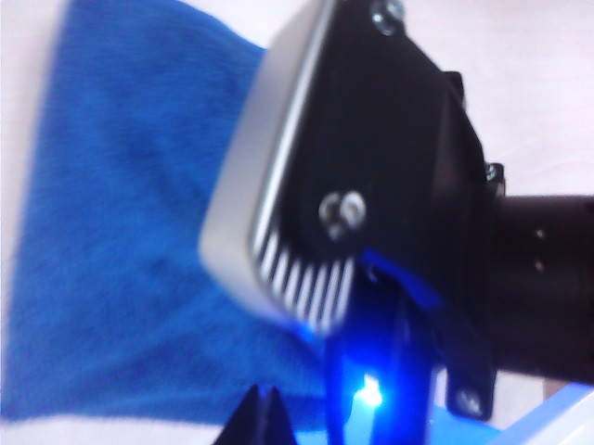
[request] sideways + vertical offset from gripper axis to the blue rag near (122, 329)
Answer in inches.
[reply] Left: 2.5 inches, down: 1.5 inches.
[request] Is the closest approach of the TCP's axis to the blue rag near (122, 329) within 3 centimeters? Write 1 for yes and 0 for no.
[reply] 0
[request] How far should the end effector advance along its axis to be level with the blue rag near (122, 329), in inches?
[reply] 2.4 inches.
